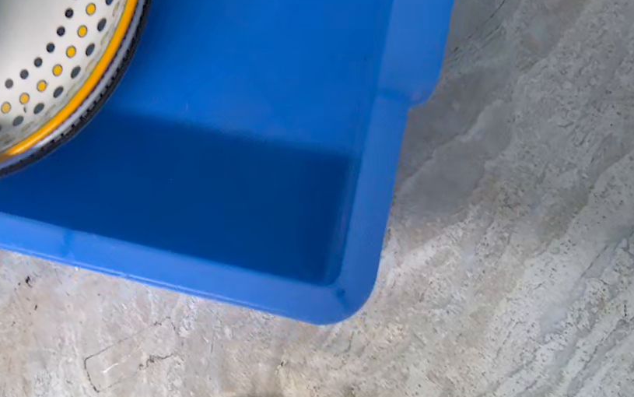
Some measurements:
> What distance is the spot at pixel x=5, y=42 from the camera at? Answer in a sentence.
The depth of the spot at pixel x=5, y=42 is 25.7cm.
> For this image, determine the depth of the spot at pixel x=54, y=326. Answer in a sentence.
The camera sees the spot at pixel x=54, y=326 at a depth of 26.4cm.
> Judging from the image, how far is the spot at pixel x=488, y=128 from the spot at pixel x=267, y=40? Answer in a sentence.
The estimated distance from the spot at pixel x=267, y=40 to the spot at pixel x=488, y=128 is 11.9cm.
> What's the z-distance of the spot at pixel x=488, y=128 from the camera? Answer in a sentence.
Along the camera's viewing axis, the spot at pixel x=488, y=128 is 28.6cm out.
